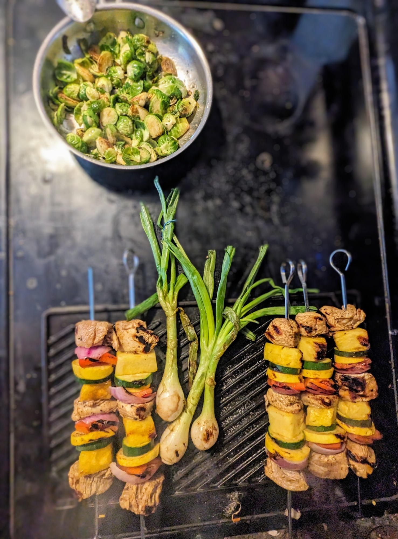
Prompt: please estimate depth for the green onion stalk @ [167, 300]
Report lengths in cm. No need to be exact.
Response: 49 cm.

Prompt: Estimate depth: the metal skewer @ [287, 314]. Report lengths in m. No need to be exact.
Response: 0.49 m.

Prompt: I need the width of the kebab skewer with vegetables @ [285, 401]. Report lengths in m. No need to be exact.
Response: 0.04 m.

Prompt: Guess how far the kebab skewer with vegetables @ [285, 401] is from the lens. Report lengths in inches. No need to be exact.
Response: 19 in.

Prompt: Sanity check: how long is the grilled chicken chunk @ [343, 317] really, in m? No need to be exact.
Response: 0.05 m.

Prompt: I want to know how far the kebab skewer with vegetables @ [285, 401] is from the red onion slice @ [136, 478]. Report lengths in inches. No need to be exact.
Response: 7 in.

